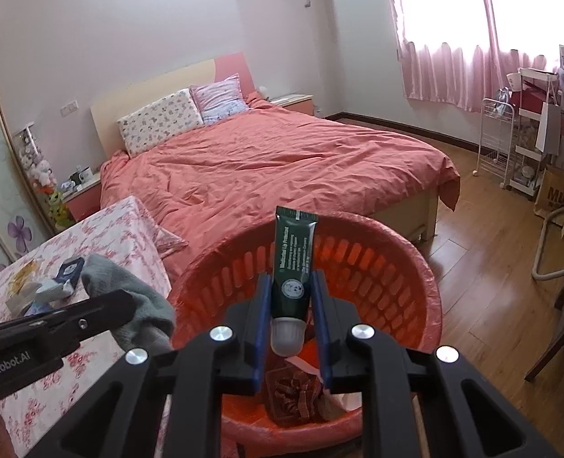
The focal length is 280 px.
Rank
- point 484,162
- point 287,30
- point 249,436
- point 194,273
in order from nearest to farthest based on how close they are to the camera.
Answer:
point 249,436, point 194,273, point 484,162, point 287,30

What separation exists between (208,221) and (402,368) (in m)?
0.85

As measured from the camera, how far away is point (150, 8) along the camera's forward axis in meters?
1.68

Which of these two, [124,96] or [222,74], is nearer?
[124,96]

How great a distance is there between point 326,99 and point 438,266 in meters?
2.53

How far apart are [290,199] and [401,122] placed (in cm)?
219.6

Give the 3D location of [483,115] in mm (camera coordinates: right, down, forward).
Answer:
(1544, -855, 1586)

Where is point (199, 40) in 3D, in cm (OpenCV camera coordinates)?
(-78.5, -171.4, 204.6)

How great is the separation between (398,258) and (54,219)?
8.965ft

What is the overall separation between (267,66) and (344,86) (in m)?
0.96

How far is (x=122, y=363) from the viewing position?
6.3cm

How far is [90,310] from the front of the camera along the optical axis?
113 millimetres

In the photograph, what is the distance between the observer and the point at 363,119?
2.90 m

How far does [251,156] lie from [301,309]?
1.30 meters

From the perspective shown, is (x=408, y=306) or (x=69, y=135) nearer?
(x=408, y=306)

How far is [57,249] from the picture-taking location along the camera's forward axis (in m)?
0.43

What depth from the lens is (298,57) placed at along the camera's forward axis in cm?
258.1

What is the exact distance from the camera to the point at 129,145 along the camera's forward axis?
1.92 meters

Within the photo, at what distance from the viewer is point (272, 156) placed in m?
1.24

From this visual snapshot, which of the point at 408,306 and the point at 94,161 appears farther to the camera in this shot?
the point at 94,161

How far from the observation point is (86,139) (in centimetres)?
193.8

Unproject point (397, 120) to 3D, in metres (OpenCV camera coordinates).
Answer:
(1.174, -1.090, 2.493)

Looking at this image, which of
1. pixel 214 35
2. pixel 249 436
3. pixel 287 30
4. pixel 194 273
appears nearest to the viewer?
pixel 249 436
